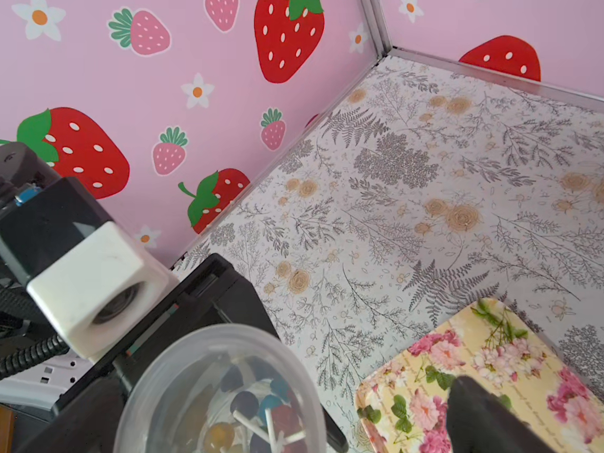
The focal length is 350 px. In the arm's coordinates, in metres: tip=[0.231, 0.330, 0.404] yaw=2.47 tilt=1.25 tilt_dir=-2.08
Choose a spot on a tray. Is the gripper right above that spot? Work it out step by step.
Tray: pixel (508, 355)
Where the gripper would land: (322, 427)
Gap right in the image: about 0.098 m
Gap up in the image: about 0.125 m
Image right, in the arm's axes = (cos(yaw), sin(yaw)) = (cos(2.47), sin(2.47)) = (-0.783, 0.622)
Image up, in the arm's axes = (-sin(yaw), cos(yaw)) = (-0.622, -0.783)
Move = gap right * image right + gap up * image up = 0.098 * (-0.783, 0.622) + 0.125 * (-0.622, -0.783) = (-0.154, -0.037) m
New position = tip + move = (0.231, 0.330) + (-0.154, -0.037) = (0.077, 0.293) m
Distance to move = sqrt((-0.154)^2 + (-0.037)^2) = 0.158 m
Lined up (within 0.02 m)? 0.158 >= 0.02, so no
